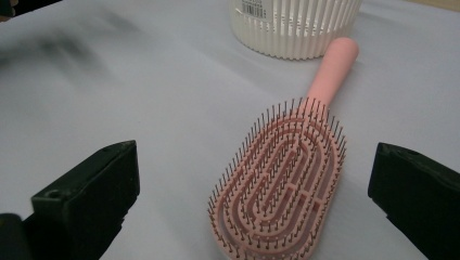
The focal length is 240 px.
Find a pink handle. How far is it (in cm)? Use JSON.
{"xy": [341, 55], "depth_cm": 21.8}
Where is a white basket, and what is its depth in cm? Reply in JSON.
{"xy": [288, 29], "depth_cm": 23.4}
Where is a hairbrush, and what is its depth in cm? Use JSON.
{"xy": [270, 197], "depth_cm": 15.9}
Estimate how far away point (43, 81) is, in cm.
29.9
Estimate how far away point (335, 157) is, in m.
0.17
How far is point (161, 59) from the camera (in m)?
0.30
